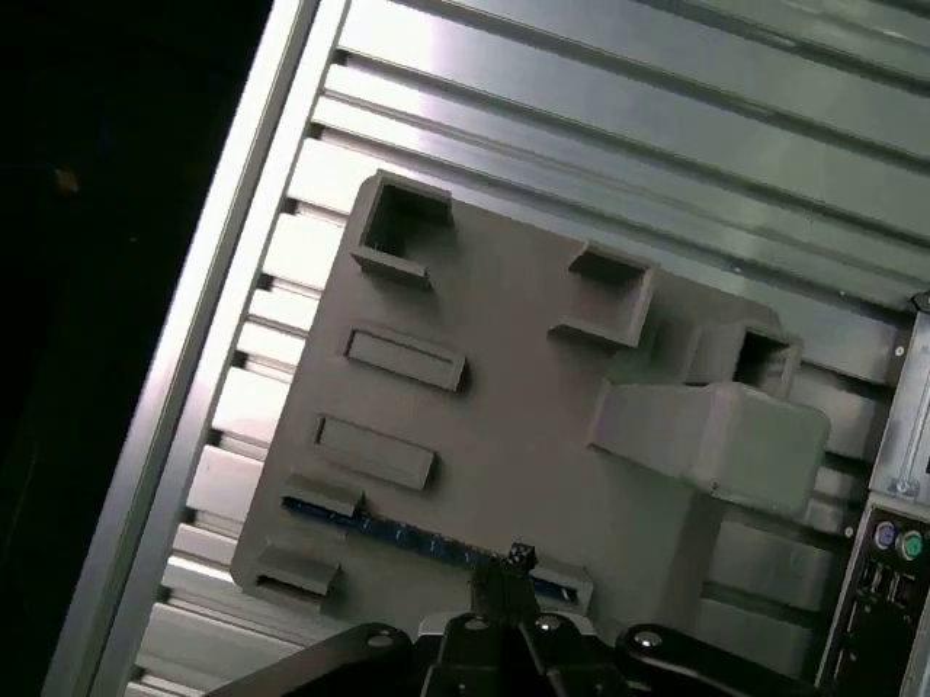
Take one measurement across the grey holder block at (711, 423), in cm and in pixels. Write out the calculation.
True span ~ 2.6 cm
Endpoints: (693, 484), (724, 384)
Span in pixels = sqrt((724 - 693)**2 + (484 - 384)**2) = 105 px
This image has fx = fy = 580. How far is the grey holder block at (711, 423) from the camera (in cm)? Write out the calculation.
Distance = focal length * true span / span in pixels = 580 * 2.6 / 105 = 14.4 cm
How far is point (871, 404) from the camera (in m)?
0.287
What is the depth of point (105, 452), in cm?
105.5
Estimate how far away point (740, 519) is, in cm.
28.5
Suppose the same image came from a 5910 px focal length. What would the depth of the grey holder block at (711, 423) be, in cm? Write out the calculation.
Distance = focal length * true span / span in pixels = 5910 * 2.6 / 105 = 146.3 cm
